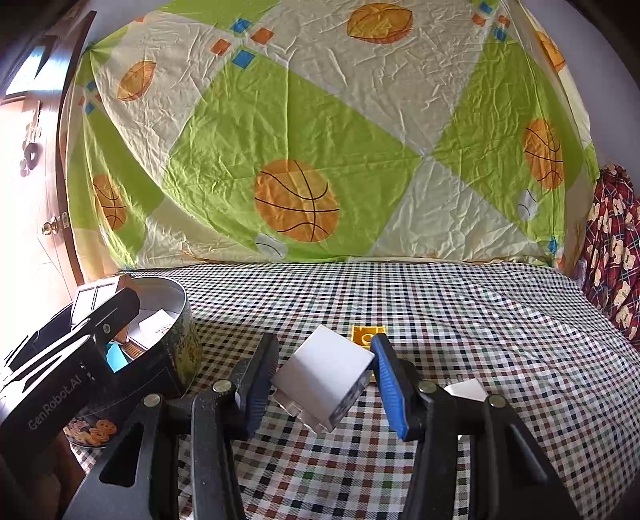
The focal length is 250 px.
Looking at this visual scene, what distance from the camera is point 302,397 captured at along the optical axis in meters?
0.09

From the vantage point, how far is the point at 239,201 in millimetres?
436

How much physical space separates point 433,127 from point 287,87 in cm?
27.1

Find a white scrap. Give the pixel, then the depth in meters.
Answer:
[466,390], 0.161 meters

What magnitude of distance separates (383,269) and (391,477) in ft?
1.23

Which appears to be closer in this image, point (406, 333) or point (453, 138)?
point (406, 333)

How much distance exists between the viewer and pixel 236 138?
1.259 feet

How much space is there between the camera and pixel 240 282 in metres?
0.44

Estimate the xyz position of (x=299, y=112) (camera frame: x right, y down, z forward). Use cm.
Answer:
(-4.1, -28.6, 36.0)

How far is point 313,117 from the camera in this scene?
36.3 centimetres

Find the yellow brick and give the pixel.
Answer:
(366, 335)

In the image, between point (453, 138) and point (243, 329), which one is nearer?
point (243, 329)

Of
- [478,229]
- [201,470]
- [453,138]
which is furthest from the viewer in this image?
[478,229]

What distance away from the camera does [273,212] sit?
44.1cm

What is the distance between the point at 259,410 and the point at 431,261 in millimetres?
461

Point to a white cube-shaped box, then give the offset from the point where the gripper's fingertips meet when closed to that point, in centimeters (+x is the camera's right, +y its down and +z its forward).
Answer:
[324, 374], offset (0.0, 0.5, -3.0)

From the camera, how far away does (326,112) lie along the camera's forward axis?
1.177 ft

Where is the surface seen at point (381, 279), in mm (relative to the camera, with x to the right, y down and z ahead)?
(99, 7, 409)

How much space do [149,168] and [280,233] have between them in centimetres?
35.6

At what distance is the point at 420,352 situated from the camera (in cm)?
24.2
